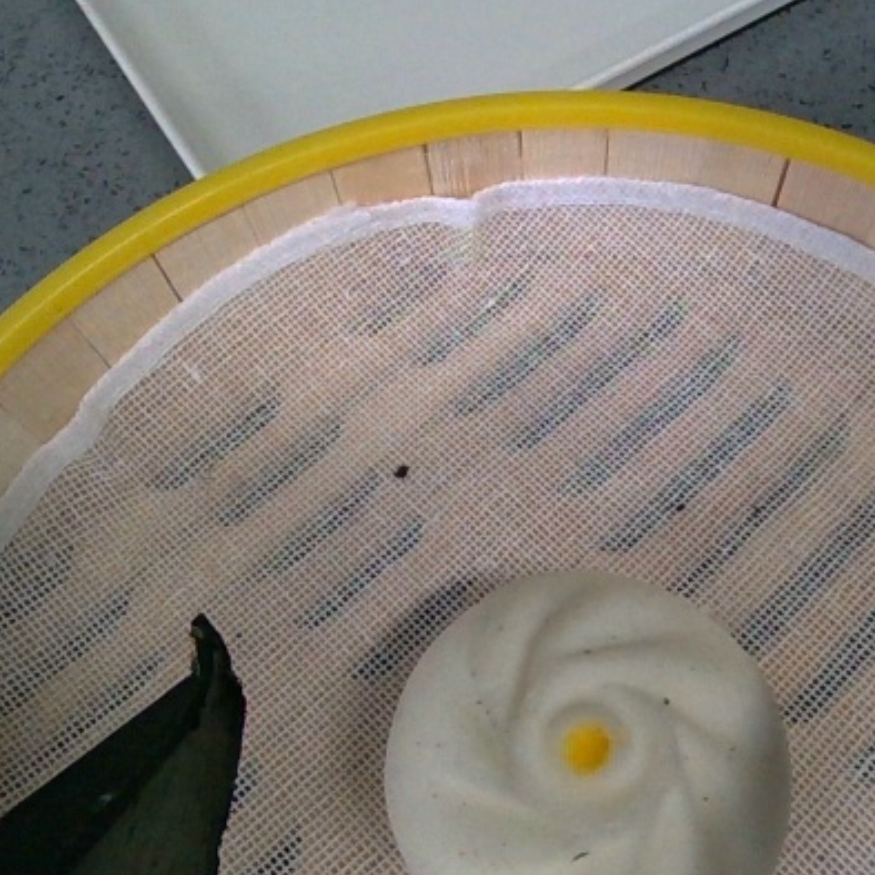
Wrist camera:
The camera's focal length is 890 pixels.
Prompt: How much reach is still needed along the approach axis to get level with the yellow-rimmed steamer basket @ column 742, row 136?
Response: That'd be 8.7 centimeters.

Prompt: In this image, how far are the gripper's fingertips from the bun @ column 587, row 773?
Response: Something like 1.4 centimeters.

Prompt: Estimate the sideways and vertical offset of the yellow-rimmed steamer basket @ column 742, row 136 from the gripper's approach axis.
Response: The gripper should go 3.0 centimeters right and 4.8 centimeters up.

